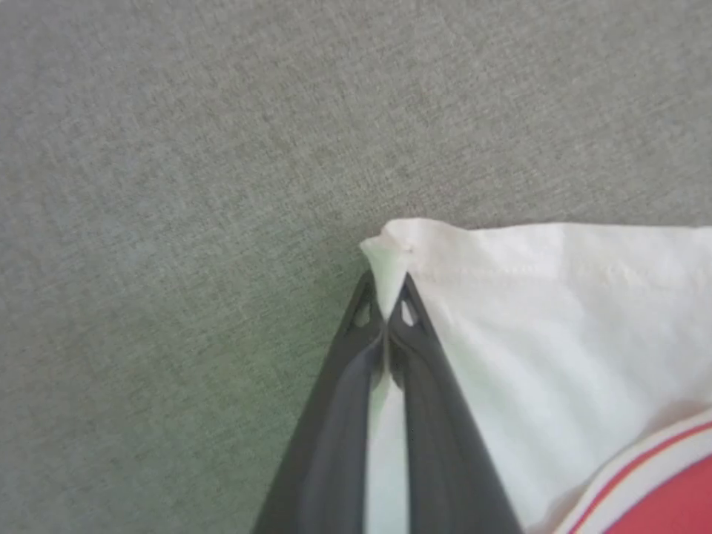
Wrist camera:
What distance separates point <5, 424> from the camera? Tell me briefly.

Point <5, 424> has a depth from the camera of 11.6 cm.

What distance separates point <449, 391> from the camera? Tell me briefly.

Point <449, 391> has a depth from the camera of 6.7 cm.

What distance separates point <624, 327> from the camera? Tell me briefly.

Point <624, 327> has a depth from the camera of 10.8 cm.

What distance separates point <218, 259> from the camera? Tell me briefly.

Point <218, 259> has a depth from the camera of 10.7 cm.

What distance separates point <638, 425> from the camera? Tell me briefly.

Point <638, 425> has a depth from the camera of 11.3 cm.

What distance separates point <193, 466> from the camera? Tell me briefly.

Point <193, 466> has a depth from the camera of 11.7 cm.

